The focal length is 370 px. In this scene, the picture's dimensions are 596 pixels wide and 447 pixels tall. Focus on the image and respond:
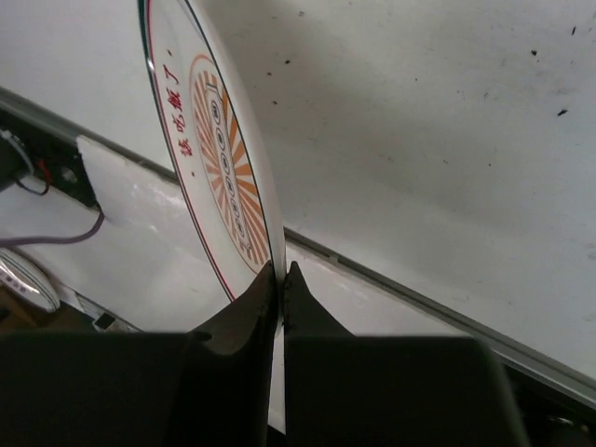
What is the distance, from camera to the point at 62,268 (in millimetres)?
693

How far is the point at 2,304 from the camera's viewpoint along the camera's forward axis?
343.8 centimetres

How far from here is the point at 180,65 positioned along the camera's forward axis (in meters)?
0.172

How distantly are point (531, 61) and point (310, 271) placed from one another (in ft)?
0.725

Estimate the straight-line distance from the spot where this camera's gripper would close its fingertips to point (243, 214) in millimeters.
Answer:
40

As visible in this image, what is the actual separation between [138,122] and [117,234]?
0.689 ft

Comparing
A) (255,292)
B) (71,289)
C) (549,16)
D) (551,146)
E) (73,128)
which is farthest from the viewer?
(71,289)

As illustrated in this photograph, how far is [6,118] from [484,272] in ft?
1.570

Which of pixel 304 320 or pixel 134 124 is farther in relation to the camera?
pixel 134 124

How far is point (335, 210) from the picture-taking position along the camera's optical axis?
27.0 cm

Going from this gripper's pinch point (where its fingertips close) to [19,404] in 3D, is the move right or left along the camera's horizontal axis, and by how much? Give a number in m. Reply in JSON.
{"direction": "left", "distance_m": 0.017}

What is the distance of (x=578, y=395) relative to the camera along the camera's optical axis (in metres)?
0.282

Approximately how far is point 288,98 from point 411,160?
0.274ft

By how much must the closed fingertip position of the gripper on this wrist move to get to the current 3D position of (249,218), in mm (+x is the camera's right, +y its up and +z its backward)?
(-17, 22, -21)

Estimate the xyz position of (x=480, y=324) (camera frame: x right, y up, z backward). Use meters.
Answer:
(0.142, -0.074, -0.282)

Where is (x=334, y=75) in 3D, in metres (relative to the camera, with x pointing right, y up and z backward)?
(0.020, 0.085, -0.201)

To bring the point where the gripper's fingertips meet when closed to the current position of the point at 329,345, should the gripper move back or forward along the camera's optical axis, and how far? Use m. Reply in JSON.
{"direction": "back", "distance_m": 0.116}

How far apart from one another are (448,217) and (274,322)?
177 mm

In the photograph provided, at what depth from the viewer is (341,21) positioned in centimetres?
18.0

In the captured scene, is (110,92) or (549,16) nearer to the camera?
(549,16)

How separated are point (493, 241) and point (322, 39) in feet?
0.515

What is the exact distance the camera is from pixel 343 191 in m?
0.253

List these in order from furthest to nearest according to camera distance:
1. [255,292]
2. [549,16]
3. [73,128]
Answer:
[73,128] > [549,16] > [255,292]

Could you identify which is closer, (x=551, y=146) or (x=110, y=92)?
(x=551, y=146)

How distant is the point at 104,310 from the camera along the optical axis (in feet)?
2.515

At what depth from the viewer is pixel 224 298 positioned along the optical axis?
45.0cm

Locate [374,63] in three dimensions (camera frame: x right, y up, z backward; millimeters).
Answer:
(39, 85, -187)
